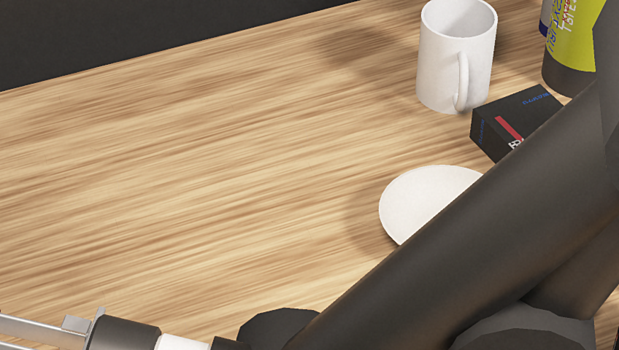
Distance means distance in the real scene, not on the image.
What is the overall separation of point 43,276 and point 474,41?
490 millimetres

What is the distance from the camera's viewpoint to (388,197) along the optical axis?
1.221m

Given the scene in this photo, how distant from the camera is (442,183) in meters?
1.248

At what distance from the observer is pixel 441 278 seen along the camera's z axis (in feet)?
2.724

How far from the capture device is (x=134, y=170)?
1.284 meters

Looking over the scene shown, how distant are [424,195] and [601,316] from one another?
0.211 meters

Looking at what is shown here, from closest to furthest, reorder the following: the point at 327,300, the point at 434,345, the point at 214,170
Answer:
the point at 434,345, the point at 327,300, the point at 214,170

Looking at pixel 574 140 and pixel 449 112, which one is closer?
pixel 574 140

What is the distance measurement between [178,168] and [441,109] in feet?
0.948

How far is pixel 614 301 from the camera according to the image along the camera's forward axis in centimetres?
115.8

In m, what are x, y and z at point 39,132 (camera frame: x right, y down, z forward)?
(-0.285, -0.045, 1.327)

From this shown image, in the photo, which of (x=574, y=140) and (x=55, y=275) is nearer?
(x=574, y=140)

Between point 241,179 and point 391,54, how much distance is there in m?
0.263

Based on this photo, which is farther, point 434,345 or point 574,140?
point 434,345

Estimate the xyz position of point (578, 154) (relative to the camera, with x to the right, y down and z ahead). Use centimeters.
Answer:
(16.2, -1.3, 75.7)

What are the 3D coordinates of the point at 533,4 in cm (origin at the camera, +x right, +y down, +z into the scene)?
(26.7, -20.4, 150.0)

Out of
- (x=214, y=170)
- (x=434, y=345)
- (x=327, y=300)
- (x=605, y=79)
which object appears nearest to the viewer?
(x=605, y=79)

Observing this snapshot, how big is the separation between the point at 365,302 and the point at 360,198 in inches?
15.18

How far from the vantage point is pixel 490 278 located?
815 mm

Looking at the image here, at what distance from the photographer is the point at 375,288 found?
2.862 ft

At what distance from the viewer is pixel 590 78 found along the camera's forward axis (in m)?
1.348

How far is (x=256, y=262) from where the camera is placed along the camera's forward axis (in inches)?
46.95

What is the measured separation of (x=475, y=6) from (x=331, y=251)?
0.327 meters
